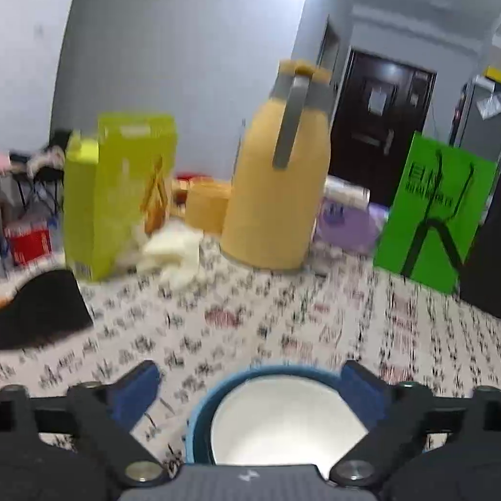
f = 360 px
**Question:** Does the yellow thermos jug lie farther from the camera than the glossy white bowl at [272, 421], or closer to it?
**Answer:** Farther

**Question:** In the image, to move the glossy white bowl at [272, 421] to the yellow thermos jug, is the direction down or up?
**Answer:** Up

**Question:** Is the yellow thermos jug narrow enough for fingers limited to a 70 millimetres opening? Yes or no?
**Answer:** No

